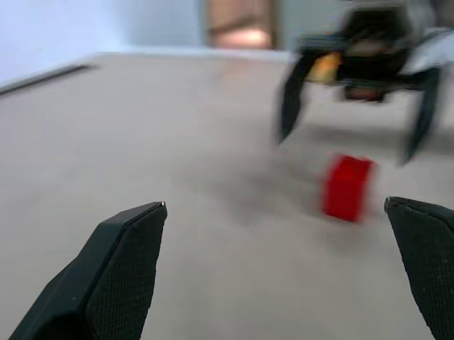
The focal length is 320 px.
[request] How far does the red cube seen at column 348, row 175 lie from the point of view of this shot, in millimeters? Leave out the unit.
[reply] 221
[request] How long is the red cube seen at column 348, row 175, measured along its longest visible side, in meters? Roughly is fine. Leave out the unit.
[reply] 0.05
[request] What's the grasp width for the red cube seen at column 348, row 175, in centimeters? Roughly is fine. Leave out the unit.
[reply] 3
